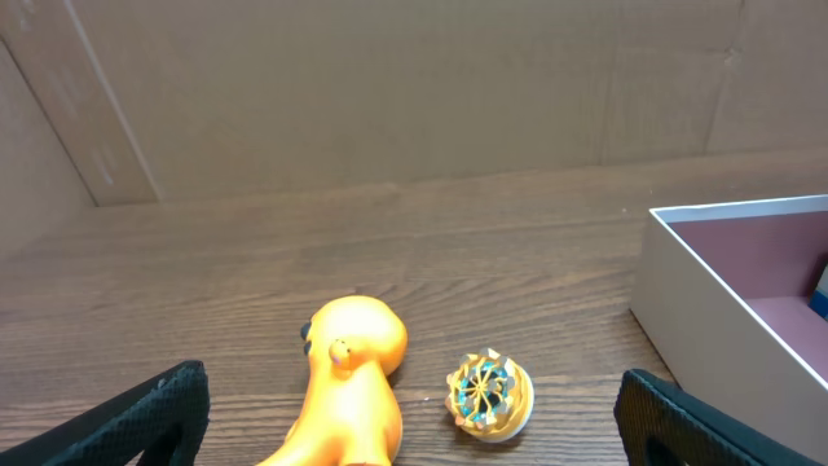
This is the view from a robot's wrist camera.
> If you edit the photo so the small round gold toy located at (489,400) and the orange dinosaur toy located at (346,431) trade places, would the orange dinosaur toy located at (346,431) then be on the right or left of the small round gold toy located at (489,400)?
right
> Were the wrist camera rolled upside down about its lens axis, would the small round gold toy located at (489,400) show up to the right or left of the orange dinosaur toy located at (346,431)?
left
